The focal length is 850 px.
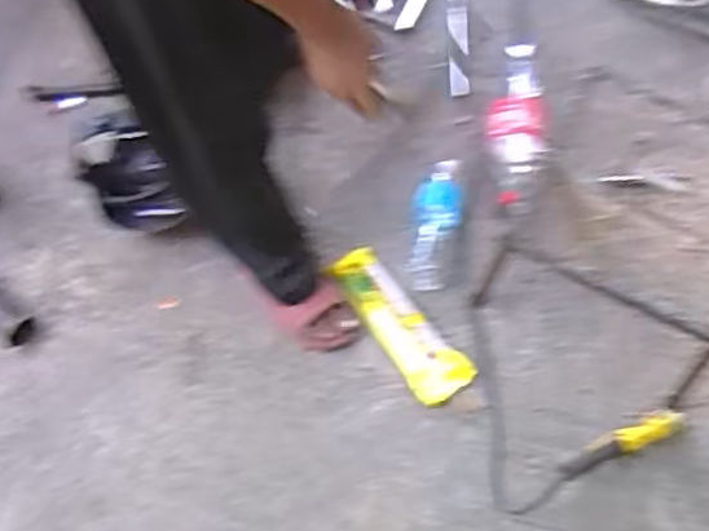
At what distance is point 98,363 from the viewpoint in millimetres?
1597

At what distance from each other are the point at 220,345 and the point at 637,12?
113.2cm

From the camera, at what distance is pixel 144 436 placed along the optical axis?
59.94 inches

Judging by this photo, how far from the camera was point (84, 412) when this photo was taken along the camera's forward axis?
155.2 centimetres

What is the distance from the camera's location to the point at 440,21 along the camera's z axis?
1775 millimetres

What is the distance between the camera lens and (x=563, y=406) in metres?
1.479

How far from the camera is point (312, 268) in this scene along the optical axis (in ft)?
5.204

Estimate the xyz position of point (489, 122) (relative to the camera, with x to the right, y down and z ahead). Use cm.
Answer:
(26.0, -26.9, 163.0)

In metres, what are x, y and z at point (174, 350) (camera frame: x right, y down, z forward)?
(-0.330, 0.161, 1.583)

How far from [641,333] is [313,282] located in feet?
1.954

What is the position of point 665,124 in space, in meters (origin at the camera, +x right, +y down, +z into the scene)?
(0.615, -0.274, 1.669)

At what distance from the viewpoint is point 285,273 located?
160.8 centimetres

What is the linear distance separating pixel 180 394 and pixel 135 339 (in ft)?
0.469

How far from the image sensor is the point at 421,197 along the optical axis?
1.570 meters

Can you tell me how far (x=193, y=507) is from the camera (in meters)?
1.454
